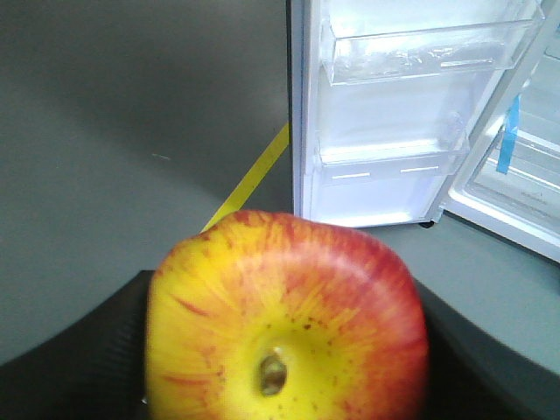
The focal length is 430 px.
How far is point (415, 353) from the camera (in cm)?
9.2
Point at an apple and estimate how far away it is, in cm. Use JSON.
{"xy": [284, 315], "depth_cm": 9.4}
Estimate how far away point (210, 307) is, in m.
0.092
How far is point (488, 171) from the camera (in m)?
1.132
